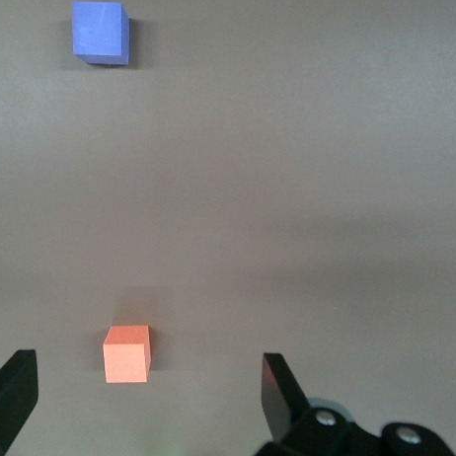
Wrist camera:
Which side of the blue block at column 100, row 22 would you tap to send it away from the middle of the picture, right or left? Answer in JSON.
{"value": "right"}

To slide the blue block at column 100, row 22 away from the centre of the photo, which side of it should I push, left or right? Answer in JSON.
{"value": "right"}

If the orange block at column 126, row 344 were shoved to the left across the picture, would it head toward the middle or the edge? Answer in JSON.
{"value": "the edge"}

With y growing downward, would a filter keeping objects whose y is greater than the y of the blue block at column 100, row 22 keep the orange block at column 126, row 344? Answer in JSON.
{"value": "yes"}

